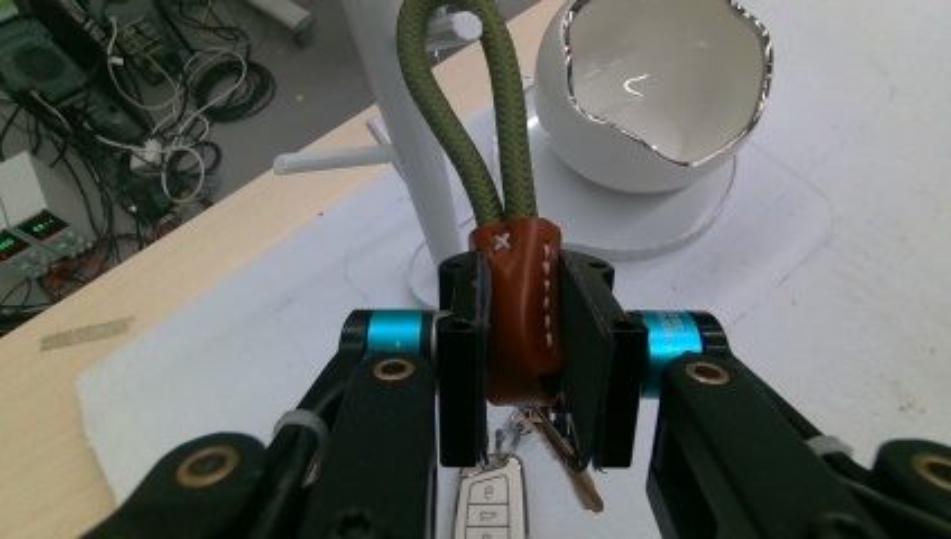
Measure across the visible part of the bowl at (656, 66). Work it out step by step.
True size: about 13.3 cm
Edges: (534, 96), (765, 96)
Size in pixels = 765 - 534 = 231 px
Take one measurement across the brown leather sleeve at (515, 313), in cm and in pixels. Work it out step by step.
True size: about 3.7 cm
Edges: (514, 221), (517, 403)
Size in pixels = sqrt((517 - 514)^2 + (403 - 221)^2) = 182 px
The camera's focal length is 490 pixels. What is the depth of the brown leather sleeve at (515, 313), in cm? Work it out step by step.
Depth = focal length * true size / size in pixels = 490 * 3.7 / 182 = 10.0 cm
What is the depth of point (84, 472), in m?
0.306
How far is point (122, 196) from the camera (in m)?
1.200
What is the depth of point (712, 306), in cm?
30.0
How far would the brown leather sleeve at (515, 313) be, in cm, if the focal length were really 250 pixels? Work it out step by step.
Depth = focal length * true size / size in pixels = 250 * 3.7 / 182 = 5.1 cm
